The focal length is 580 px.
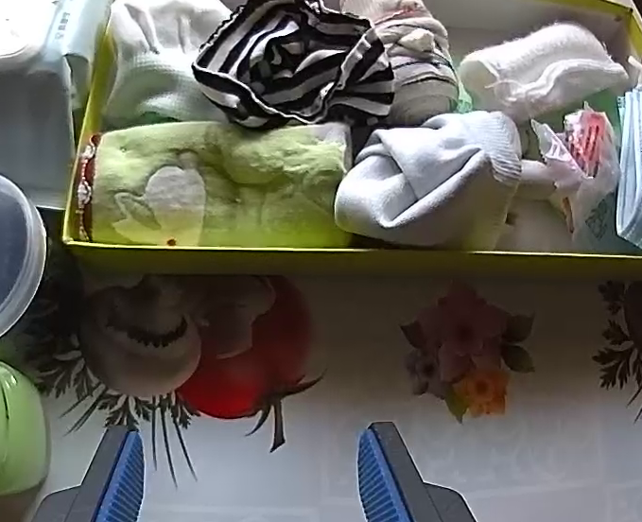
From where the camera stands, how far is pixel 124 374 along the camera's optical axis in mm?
229

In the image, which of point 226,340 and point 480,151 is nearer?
point 480,151

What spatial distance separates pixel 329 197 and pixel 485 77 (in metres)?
0.092

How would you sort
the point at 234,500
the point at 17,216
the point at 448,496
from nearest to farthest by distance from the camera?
the point at 448,496 → the point at 17,216 → the point at 234,500

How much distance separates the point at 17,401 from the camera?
18.9cm

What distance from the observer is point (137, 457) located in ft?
0.364

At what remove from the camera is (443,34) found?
0.253 meters

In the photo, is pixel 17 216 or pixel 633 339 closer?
pixel 17 216

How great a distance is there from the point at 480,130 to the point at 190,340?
146 millimetres

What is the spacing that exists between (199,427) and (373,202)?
0.364 feet

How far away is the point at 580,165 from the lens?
0.220 metres

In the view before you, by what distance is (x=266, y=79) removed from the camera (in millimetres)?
234

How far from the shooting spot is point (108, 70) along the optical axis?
248mm

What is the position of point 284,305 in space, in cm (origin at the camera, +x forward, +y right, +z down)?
(24.2, -1.5, 1.9)

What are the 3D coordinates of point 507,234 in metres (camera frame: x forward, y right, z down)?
(0.243, 0.081, -0.012)

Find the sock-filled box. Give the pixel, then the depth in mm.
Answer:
[390,252], 217 mm

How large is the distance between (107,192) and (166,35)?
0.266 feet

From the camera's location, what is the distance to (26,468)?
0.187 metres
